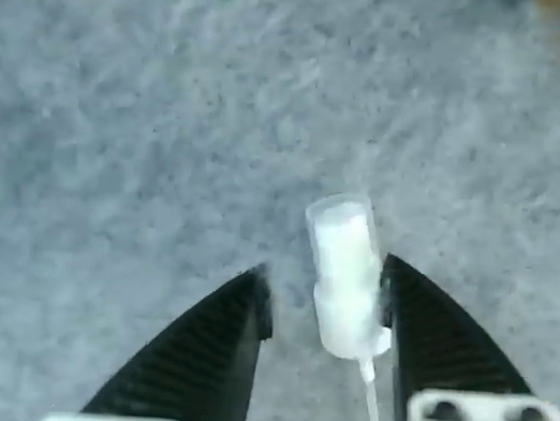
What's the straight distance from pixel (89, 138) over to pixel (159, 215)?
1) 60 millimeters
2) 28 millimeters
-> 2
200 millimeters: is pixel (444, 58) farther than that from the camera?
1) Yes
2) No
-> 2
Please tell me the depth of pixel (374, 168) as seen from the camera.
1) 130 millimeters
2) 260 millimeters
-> 1
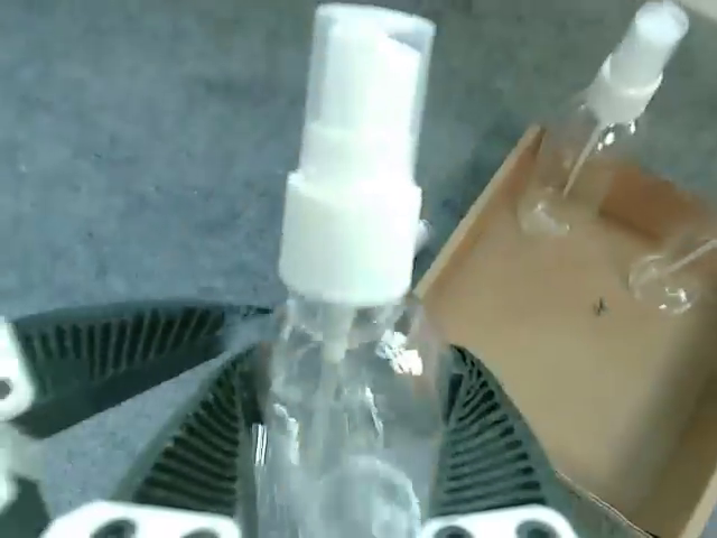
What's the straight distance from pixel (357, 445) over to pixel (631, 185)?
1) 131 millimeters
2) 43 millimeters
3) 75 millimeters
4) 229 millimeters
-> 4
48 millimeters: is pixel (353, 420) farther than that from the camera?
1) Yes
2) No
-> 1
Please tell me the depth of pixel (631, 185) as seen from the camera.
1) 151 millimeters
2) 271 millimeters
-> 2
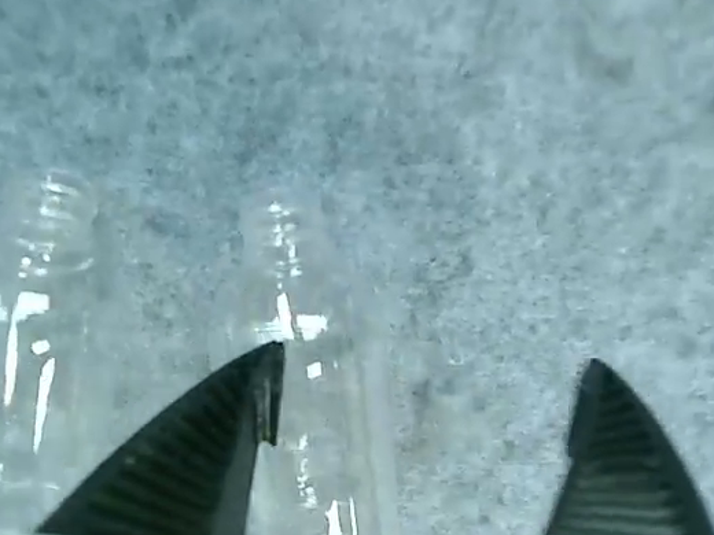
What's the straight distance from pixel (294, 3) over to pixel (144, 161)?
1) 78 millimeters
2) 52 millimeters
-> 2
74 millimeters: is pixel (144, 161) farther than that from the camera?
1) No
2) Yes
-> 2
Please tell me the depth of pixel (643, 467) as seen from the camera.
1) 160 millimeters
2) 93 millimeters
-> 2
